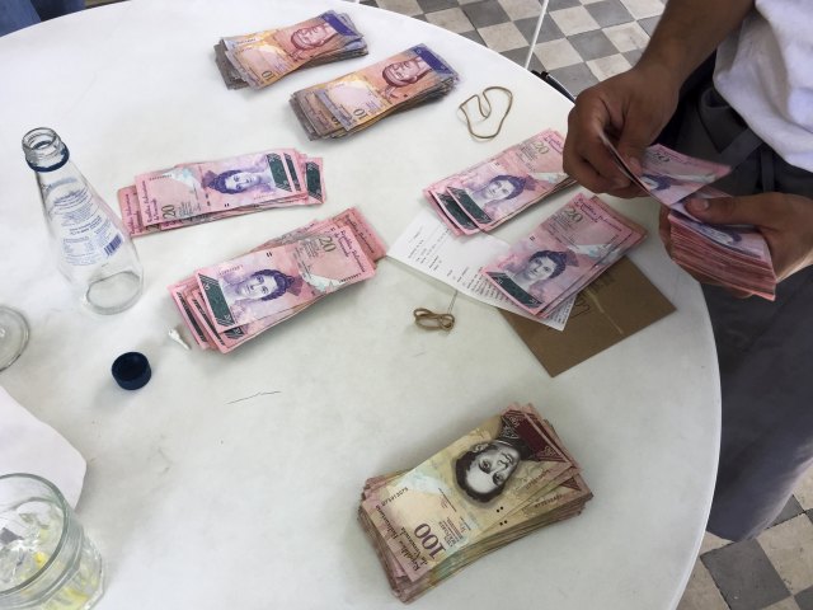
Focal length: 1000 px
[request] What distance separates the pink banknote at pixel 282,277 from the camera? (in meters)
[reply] I'd say 0.859 meters.
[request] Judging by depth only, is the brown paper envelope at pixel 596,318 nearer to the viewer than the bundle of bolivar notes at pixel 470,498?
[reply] no
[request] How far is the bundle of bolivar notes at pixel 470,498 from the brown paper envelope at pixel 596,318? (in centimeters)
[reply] approx 20.8 centimeters
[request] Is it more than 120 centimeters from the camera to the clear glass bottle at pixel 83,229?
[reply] no
